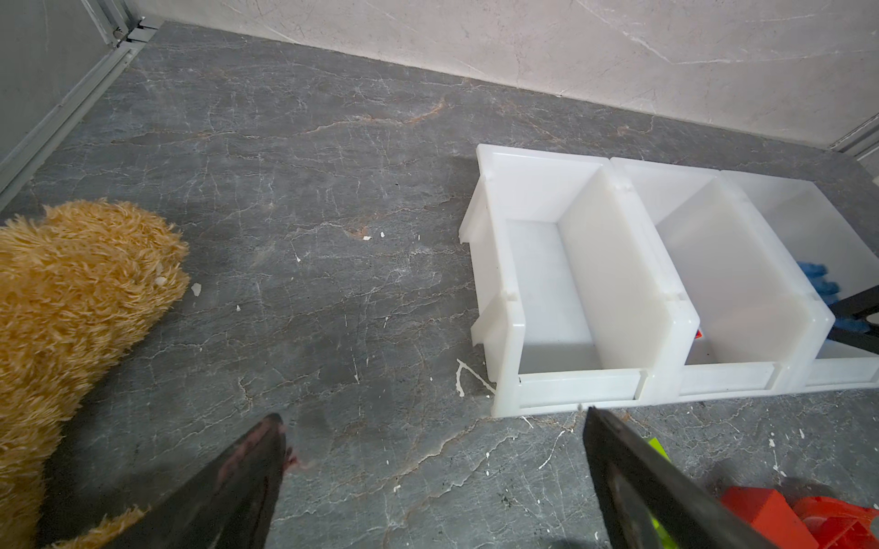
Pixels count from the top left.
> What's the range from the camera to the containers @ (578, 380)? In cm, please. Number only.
20.2
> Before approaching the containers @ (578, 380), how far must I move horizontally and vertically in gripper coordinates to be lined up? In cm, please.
right 9.2; down 6.7
